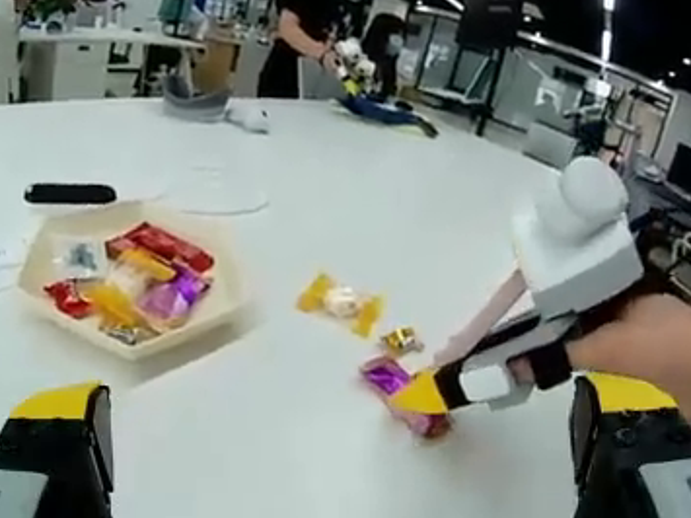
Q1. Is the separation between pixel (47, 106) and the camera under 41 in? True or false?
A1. True

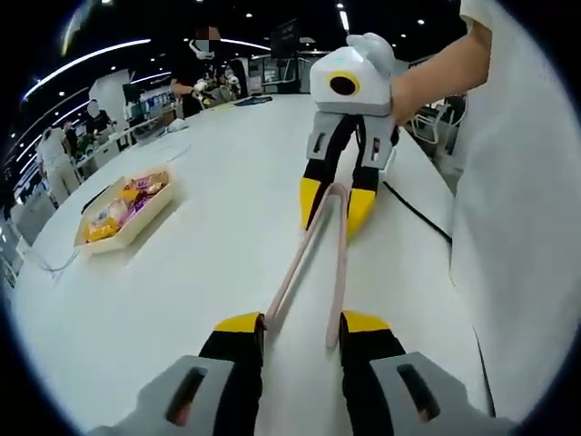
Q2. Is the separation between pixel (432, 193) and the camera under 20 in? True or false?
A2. True

